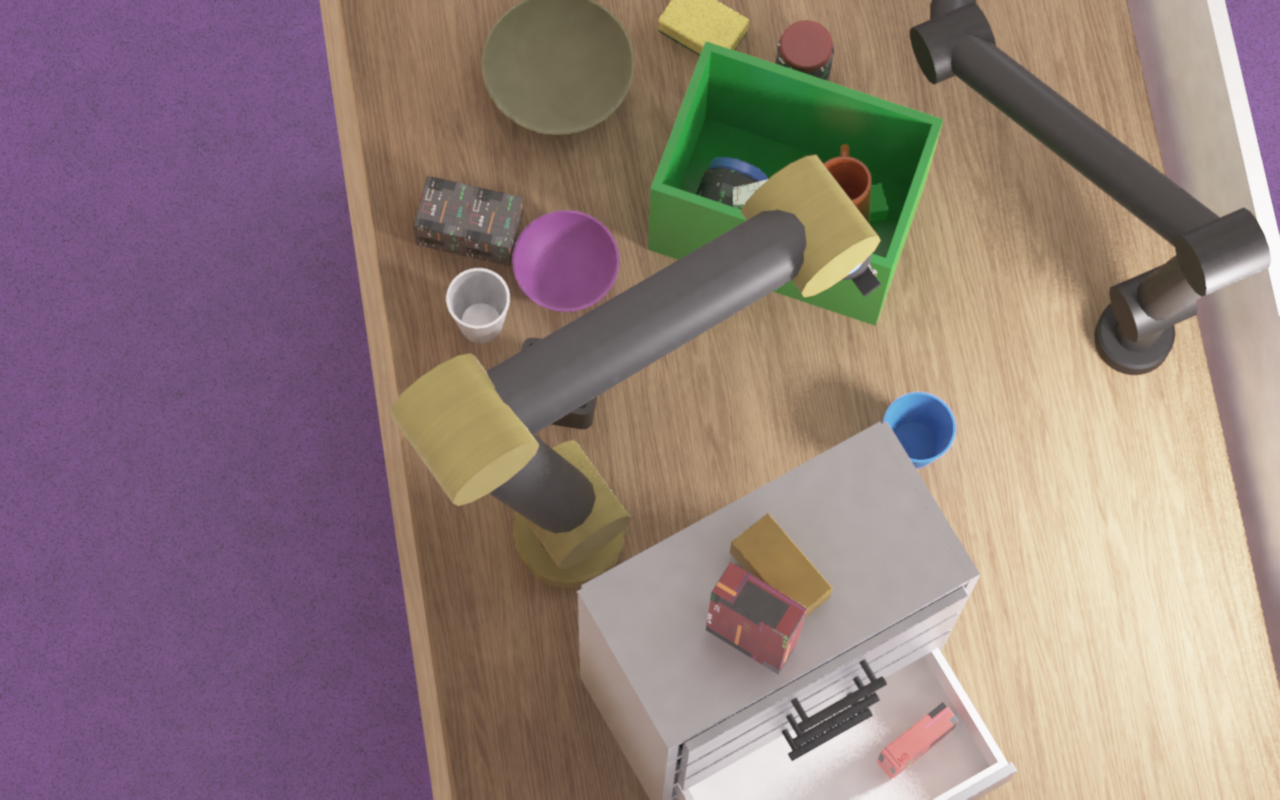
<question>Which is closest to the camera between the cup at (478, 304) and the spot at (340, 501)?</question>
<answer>cup at (478, 304)</answer>
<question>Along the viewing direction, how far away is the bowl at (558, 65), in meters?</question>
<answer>3.96</answer>
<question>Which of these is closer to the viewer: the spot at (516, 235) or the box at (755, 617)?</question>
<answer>box at (755, 617)</answer>
